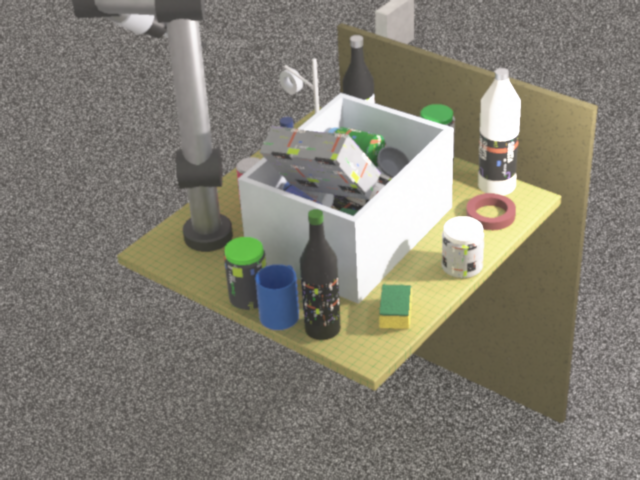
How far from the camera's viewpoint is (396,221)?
9.000ft

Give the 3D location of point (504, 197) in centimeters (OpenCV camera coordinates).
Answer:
(42.9, -9.9, 294.9)

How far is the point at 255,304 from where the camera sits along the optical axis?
8.873 feet

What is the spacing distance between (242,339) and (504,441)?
0.882m

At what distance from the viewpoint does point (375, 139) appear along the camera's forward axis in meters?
2.868

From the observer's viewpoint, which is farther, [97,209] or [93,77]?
[93,77]

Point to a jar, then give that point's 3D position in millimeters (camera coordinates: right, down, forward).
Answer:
[243, 271], at (-159, 66, 2644)

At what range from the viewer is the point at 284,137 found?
8.817 ft

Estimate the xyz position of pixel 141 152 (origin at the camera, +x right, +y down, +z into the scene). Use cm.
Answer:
(-66.9, -32.8, 475.9)

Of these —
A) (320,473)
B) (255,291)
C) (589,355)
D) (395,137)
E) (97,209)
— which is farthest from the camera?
(97,209)

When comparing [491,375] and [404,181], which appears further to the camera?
[491,375]

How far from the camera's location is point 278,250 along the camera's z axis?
2.775 m

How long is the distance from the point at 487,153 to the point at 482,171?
0.060 metres

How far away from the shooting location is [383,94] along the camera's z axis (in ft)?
10.925

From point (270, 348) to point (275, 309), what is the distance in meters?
1.267

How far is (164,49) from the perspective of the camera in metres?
5.365

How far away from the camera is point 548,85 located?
4.991 meters

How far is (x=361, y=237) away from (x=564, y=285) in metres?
0.866
